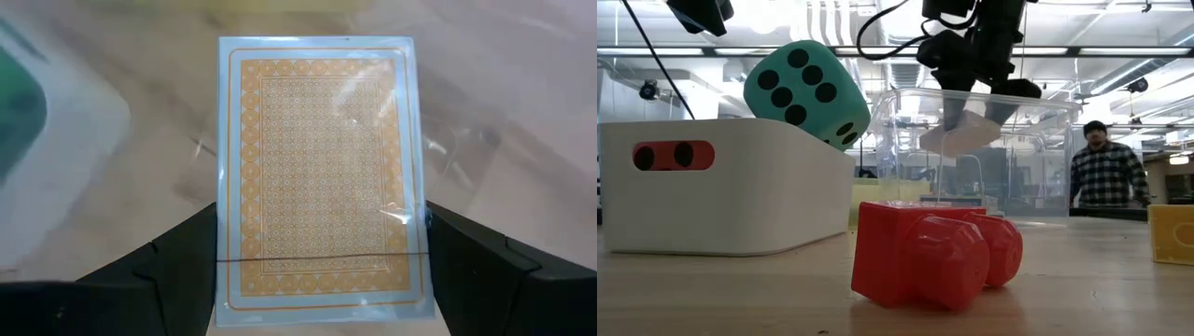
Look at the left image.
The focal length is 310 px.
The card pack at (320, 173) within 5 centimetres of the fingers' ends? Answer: Yes
